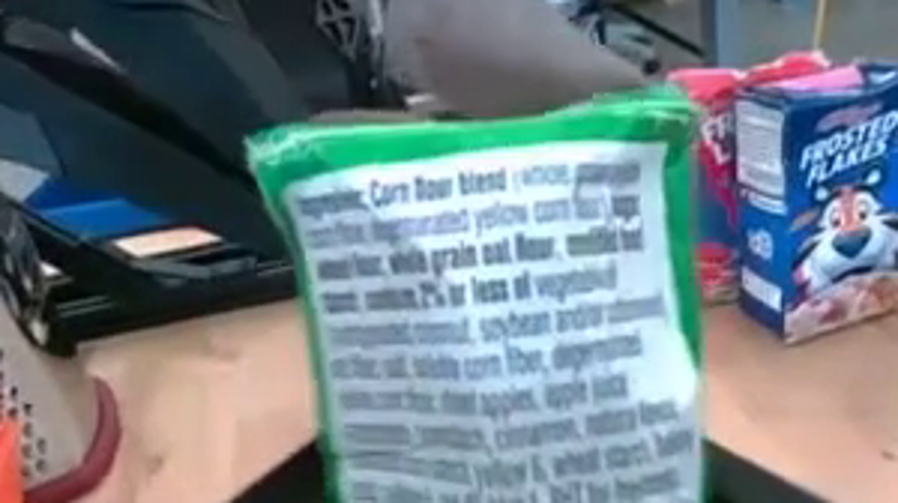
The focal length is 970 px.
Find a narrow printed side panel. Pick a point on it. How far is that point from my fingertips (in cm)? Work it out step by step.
Where the fingertips would meet: pixel (500, 467), depth ≈ 10.9 cm
Narrow printed side panel: pixel (498, 360), depth ≈ 7.7 cm
Ahead = object depth - fingertip depth = 7.7 - 10.9 = -3.2 cm
Right of the fingertips ≈ -0.3 cm
Down from the fingertips ≈ -1.4 cm
Straight-line distance = √(ahead² + right² + down²) = √((-3.2)² + (-0.3)² + (-1.4)²) = 3.5 cm
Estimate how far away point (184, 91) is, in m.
0.12
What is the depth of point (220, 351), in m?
0.57
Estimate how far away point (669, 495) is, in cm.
7.9
